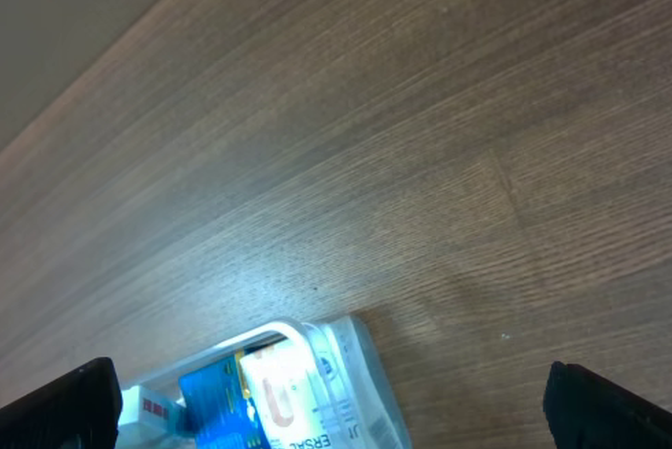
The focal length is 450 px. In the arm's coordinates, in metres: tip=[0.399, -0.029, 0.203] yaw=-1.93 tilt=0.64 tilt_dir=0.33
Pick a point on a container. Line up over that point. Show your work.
Container: at (355, 404)
Going straight down, the gripper lands at: (487, 289)
Offset right in the picture ~ -0.080 m
Offset up in the picture ~ -0.076 m
Picture right, in the arm's axes = (cos(yaw), sin(yaw)) = (cos(-1.93), sin(-1.93)) = (-0.352, -0.936)
Picture up, in the arm's axes = (-sin(yaw), cos(yaw)) = (0.936, -0.352)
Move = offset right * picture right + offset up * picture up = -0.080 * (-0.352, -0.936) + (-0.076) * (0.936, -0.352) = (-0.043, 0.102) m
New position = tip + move = (0.399, -0.029) + (-0.043, 0.102) = (0.356, 0.073) m
Length of the move = sqrt((-0.043)**2 + 0.102**2) = 0.111 m
Lined up to begin with (within 0.02 m)? 0.111 >= 0.02, so no
